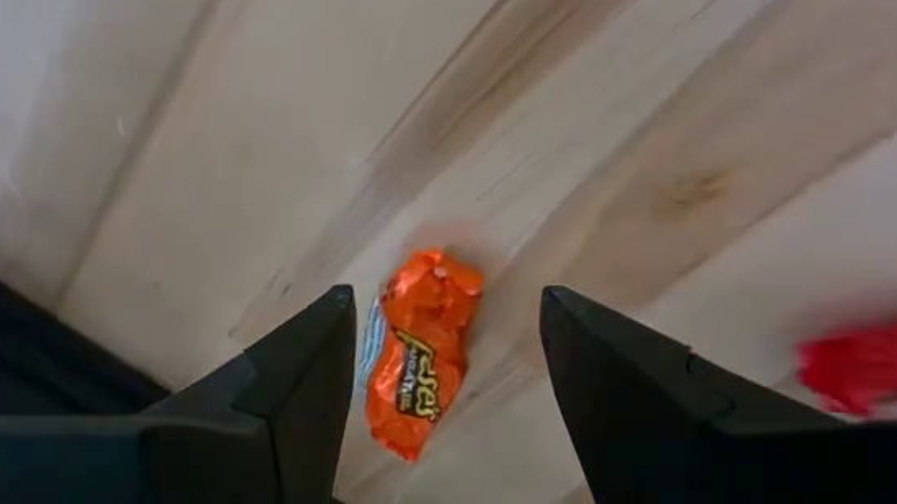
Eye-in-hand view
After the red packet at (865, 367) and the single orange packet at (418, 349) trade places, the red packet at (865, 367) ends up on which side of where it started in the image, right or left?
left

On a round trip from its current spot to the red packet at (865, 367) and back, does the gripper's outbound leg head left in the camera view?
no

